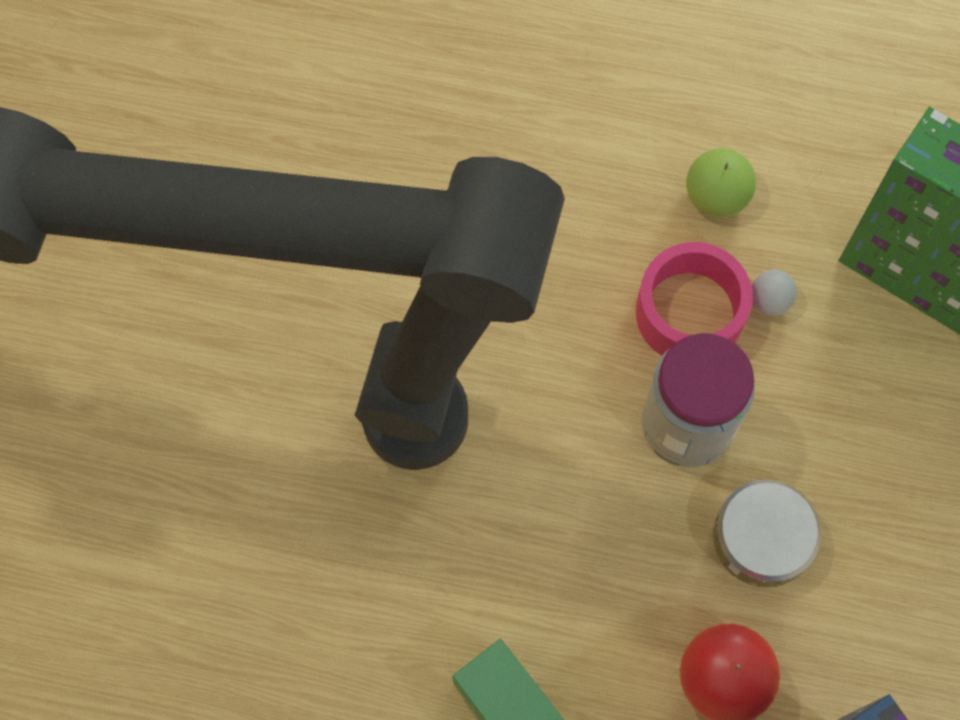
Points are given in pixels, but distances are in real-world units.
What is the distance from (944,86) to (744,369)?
410 mm

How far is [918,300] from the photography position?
52.26 inches

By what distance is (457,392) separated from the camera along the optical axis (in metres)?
1.28

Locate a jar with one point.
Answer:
(697, 399)

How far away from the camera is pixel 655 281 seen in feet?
4.36

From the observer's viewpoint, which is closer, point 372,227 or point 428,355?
point 372,227

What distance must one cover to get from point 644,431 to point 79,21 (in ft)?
2.17

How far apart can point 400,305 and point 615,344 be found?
19.2 cm

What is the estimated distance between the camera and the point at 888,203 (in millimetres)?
1225

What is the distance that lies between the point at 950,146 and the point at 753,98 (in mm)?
276

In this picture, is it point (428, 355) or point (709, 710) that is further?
point (709, 710)

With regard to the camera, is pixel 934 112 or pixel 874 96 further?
pixel 874 96

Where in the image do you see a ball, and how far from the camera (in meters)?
(774,292), 1.308 meters

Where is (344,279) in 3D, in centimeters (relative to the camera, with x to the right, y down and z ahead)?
(-12.1, -7.2, 135.8)

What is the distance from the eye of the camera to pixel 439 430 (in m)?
1.20

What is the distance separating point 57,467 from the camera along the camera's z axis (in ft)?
4.28

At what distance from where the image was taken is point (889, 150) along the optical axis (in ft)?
4.57

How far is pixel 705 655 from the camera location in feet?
3.88

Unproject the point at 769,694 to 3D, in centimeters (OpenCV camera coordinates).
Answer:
(22.4, 25.8, 117.8)
